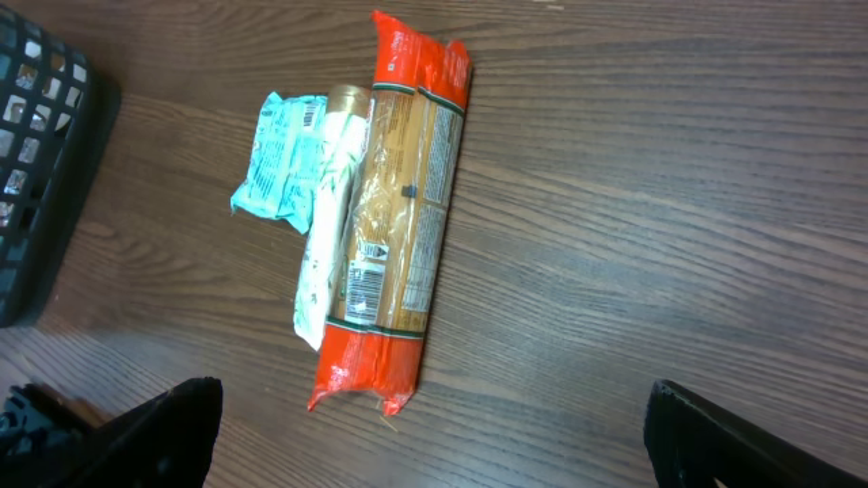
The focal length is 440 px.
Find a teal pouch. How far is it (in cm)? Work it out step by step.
Position in the image: (275, 194)
Edges: (268, 219), (309, 97)
Apparent span = √((309 − 268)² + (219 − 97)²) = 129 px
True span ≈ 12.2 cm
Depth = focal length × true span / apparent span = 440 × 12.2 / 129 = 41.6 cm
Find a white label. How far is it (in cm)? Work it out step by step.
Position in the image: (431, 216)
Edges: (414, 311), (435, 207)
Apparent span = √((435 − 414)² + (311 − 207)²) = 106 px
True span ≈ 8.1 cm
Depth = focal length × true span / apparent span = 440 × 8.1 / 106 = 33.6 cm
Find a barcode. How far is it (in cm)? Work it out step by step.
Position in the image: (366, 275)
Edges: (357, 323), (368, 263)
Apparent span = √((368 − 357)² + (323 − 263)²) = 61 px
True span ≈ 4.3 cm
Depth = focal length × true span / apparent span = 440 × 4.3 / 61 = 31.0 cm
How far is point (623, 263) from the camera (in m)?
0.310
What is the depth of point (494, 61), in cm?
36.9
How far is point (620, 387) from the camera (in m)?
0.298
